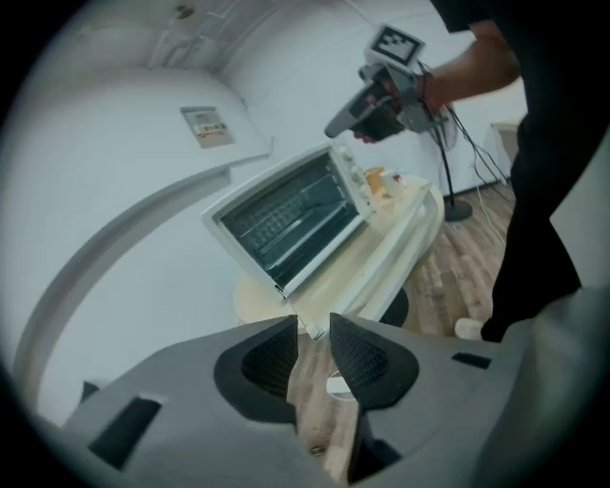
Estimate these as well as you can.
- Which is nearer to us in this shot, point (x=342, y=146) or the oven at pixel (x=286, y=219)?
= point (x=342, y=146)
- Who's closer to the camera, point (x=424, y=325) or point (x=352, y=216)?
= point (x=352, y=216)
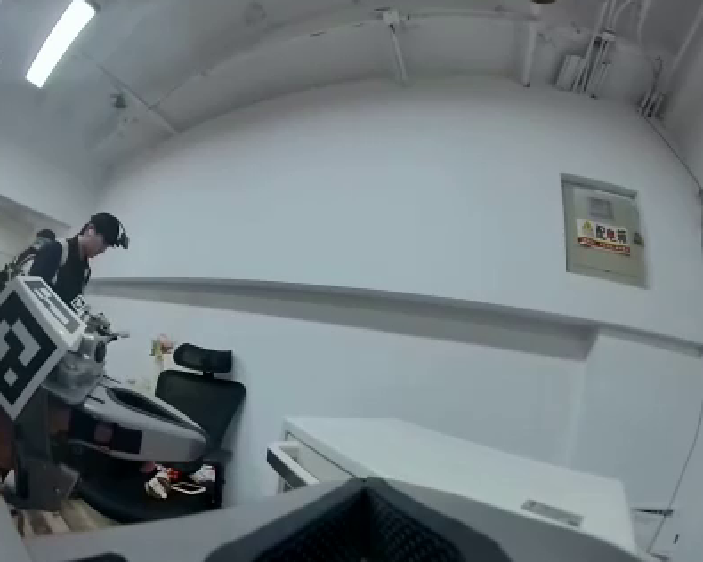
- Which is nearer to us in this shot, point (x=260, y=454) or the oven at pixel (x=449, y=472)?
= oven at pixel (x=449, y=472)
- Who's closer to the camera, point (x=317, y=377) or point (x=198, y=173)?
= point (x=317, y=377)
